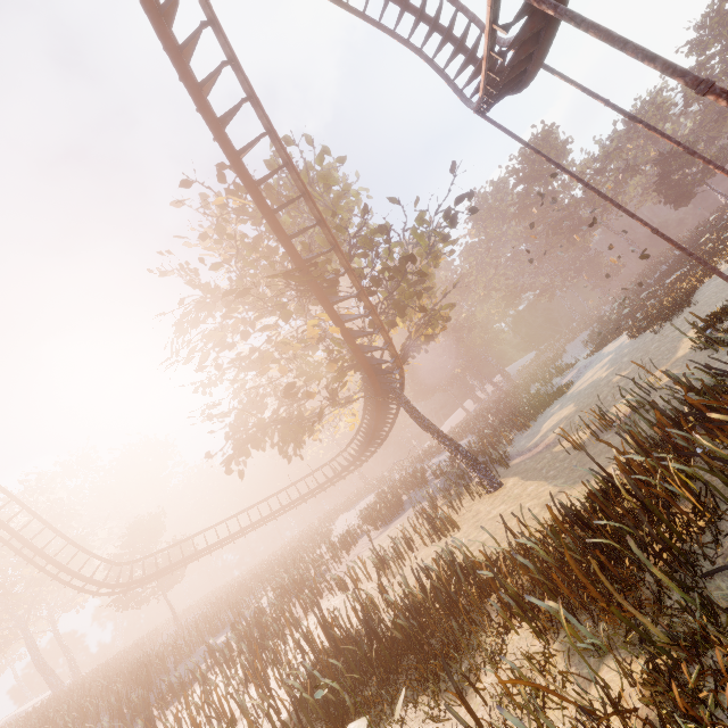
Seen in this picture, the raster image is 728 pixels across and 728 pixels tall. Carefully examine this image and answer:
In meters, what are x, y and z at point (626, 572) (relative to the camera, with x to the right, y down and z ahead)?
(4.34, 3.46, 6.03)

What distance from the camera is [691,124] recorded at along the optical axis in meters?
58.7

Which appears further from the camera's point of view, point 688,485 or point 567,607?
point 688,485

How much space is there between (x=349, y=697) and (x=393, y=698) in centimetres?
118

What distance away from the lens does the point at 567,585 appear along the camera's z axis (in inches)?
275

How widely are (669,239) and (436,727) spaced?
48.2ft

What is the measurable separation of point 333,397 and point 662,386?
1205 cm

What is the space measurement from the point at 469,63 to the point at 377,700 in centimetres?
2239

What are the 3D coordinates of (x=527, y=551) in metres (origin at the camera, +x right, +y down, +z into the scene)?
(3.90, 4.47, 8.70)

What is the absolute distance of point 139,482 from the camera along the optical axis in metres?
66.1

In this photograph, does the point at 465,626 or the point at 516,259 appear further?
the point at 516,259

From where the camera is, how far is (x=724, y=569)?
15.7ft

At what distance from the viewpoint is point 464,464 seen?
1662 cm

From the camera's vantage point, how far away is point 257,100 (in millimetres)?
10047

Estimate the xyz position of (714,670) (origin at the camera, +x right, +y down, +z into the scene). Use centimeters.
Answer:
(326, 284, 338)

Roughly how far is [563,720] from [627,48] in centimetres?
978

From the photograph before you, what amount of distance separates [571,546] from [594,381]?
631 inches

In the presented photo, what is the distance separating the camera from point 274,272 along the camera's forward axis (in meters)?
17.8

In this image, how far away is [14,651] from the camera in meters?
58.5

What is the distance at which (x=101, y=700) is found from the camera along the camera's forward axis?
20672 mm

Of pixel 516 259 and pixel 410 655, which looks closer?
pixel 410 655

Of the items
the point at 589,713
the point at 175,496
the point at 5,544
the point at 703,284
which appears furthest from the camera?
the point at 175,496

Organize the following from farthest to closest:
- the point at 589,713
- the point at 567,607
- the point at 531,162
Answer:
1. the point at 531,162
2. the point at 567,607
3. the point at 589,713
